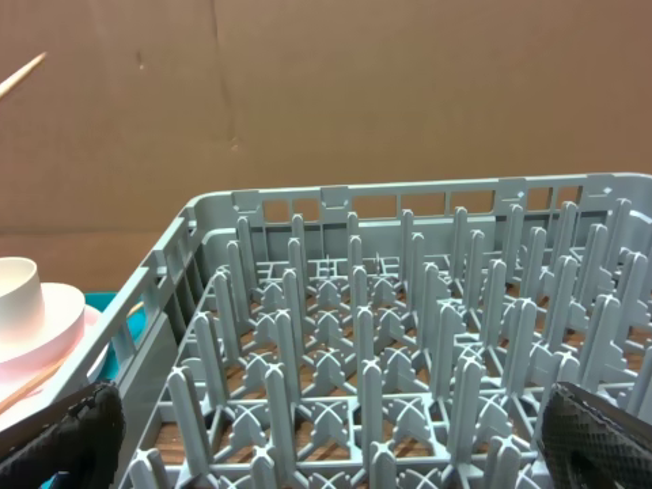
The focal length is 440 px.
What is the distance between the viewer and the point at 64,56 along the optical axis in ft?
1.75

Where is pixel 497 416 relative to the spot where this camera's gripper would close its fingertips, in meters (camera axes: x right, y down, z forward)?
(0.111, 0.077, 0.189)

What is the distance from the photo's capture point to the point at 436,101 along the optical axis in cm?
54.7

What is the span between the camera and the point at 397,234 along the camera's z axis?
0.48 m

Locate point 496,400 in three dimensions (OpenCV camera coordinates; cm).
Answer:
(12.2, 11.1, 31.1)

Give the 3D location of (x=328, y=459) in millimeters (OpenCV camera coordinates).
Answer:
(2, 138, 281)

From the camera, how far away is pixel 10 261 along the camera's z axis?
1.183 ft

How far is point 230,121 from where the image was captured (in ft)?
1.85

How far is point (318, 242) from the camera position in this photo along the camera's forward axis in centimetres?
49.1

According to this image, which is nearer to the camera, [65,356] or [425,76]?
[65,356]

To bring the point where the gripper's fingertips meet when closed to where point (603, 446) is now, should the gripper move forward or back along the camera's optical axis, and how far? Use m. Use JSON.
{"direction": "back", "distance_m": 0.021}

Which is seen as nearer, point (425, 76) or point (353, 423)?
point (353, 423)

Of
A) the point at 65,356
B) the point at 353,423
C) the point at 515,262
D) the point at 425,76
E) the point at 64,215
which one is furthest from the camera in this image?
the point at 64,215

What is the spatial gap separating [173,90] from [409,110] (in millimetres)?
297

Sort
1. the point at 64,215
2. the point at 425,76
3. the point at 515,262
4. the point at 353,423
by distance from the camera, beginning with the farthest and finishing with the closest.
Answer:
the point at 64,215 → the point at 425,76 → the point at 515,262 → the point at 353,423

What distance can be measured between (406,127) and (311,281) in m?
0.25

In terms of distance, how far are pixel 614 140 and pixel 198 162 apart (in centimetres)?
54.7

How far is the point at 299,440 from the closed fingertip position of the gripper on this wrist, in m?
0.23

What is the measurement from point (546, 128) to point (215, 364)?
0.50 metres

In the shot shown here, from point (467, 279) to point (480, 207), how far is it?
7.60 inches

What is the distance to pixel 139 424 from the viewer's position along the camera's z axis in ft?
0.95

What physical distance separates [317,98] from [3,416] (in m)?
0.44

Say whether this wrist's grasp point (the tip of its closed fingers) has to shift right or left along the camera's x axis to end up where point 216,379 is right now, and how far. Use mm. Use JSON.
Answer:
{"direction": "left", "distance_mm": 79}

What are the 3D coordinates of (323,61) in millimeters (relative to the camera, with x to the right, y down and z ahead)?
(-2, -221, 530)

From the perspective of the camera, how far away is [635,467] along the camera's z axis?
6.7cm

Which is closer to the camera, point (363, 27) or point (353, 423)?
point (353, 423)

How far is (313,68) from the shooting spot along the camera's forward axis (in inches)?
21.04
